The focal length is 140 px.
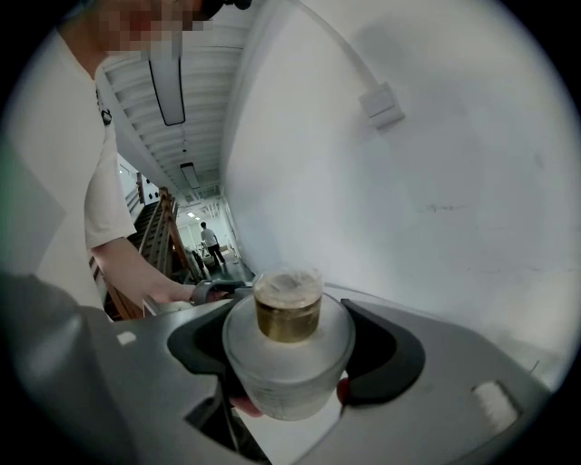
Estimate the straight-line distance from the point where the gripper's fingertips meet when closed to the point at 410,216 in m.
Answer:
0.364

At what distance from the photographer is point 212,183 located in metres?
3.404

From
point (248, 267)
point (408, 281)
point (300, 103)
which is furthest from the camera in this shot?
point (248, 267)

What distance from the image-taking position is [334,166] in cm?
43.3

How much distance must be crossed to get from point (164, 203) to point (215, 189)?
2.031 metres

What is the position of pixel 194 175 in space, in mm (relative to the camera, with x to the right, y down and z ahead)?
(-1808, -1065, 2187)

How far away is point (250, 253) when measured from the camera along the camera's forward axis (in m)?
2.490

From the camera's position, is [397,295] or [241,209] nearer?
[397,295]

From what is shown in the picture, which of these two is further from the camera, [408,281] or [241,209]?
[241,209]

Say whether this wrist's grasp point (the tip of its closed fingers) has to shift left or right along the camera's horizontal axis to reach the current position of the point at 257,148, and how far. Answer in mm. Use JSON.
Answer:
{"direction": "left", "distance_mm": 232}

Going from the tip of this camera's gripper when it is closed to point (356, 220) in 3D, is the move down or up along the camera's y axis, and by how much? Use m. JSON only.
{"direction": "up", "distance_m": 0.092}

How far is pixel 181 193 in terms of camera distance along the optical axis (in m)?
3.381

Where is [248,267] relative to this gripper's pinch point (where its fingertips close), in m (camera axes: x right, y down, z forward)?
(-1.111, 0.897, 3.405)

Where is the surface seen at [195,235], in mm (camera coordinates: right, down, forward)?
(-3413, 137, 4384)

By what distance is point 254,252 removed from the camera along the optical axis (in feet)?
6.811

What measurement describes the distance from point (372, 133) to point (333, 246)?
0.427 m

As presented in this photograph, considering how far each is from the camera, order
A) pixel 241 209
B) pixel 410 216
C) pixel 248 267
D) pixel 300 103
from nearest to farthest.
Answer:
pixel 410 216 < pixel 300 103 < pixel 241 209 < pixel 248 267

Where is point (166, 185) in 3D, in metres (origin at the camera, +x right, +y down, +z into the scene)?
(-2.721, -1.017, 2.330)

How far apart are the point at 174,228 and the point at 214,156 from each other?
1696 mm

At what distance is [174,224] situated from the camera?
7.807ft

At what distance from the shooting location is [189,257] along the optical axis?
2.713m

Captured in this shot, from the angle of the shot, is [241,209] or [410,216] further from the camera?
[241,209]

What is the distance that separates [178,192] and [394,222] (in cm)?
462.9

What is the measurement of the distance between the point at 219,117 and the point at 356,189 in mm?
2072

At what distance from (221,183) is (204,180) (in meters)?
0.692

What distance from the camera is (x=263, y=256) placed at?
1.669m

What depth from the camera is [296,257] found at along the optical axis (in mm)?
898
